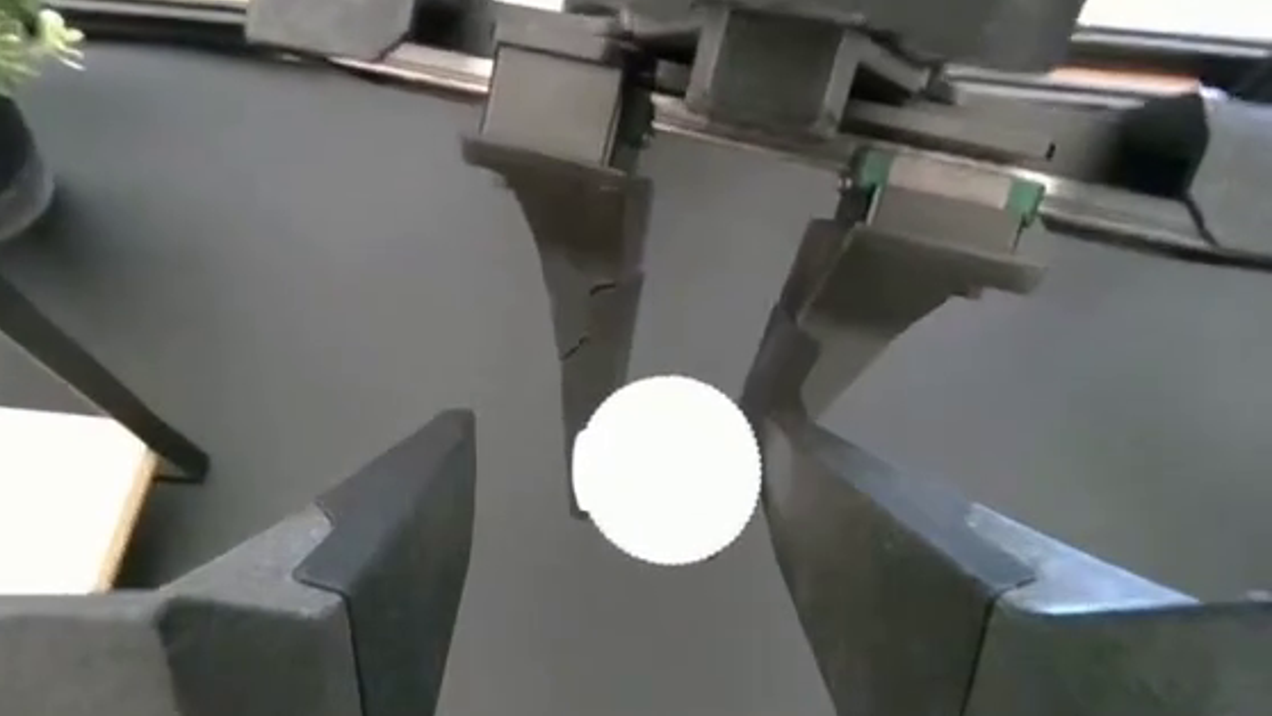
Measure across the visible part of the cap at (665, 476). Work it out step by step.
Actual size ≈ 2.9 cm
Edges: (665, 375), (665, 564)
Size in the image = 564 − 375 = 189 px
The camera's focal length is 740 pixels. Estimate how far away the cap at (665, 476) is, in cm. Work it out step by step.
Distance from the camera = focal length × actual size ÷ size in the image = 740 × 2.9 ÷ 189 = 11.4 cm
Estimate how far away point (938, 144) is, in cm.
12.3
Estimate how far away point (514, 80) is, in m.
0.13
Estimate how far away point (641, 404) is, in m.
0.12
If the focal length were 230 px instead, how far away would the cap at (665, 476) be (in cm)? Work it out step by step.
Distance from the camera = focal length × actual size ÷ size in the image = 230 × 2.9 ÷ 189 = 3.5 cm
